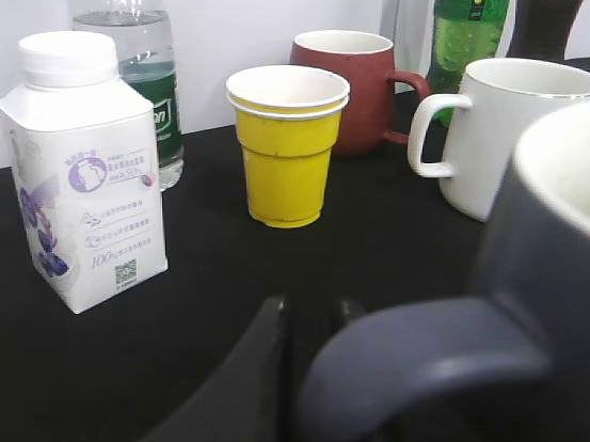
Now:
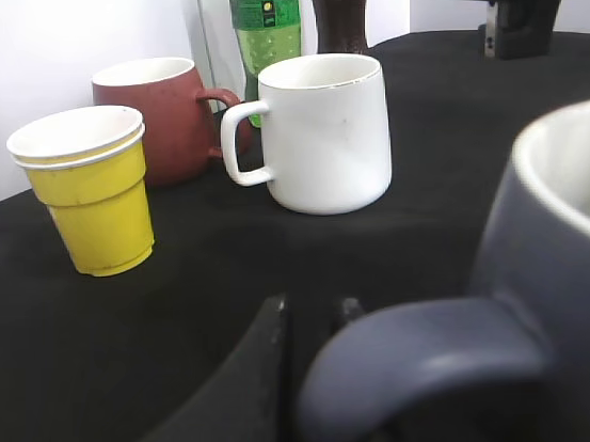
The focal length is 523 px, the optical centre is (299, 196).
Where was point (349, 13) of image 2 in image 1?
[555, 22]
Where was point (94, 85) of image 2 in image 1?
[295, 46]
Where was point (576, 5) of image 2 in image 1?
out of view
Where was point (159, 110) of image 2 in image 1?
[351, 82]
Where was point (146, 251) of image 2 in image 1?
[316, 214]
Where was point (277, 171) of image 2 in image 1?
[458, 169]
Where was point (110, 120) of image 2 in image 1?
[314, 82]
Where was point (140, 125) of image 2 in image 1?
[346, 95]
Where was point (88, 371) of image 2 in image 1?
[258, 311]
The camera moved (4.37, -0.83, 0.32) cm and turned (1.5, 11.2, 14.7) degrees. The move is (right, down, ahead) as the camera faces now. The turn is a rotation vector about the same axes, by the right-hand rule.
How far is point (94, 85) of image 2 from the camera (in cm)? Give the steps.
Same point in image 1: (295, 46)
Lens distortion: small
Without the rotation = (295, 46) rotated by (-1.5, -11.2, -14.7) degrees = (155, 76)
Shift in x = 155 − 94 = 61 px
Pixels from centre = 155 − 299 = -144 px
Depth = (focal length × move right − pixels from centre × move ahead) ÷ shift = (523 × 4.37 − (-144) × 0.32) ÷ 61 = (2285.51 − (-46.08)) ÷ 61 = 2331.59 ÷ 61 = 38.2 cm
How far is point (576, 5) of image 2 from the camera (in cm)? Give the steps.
Same point in image 1: out of view, so can't triangulate
Estimated depth ≈ 69.5 cm
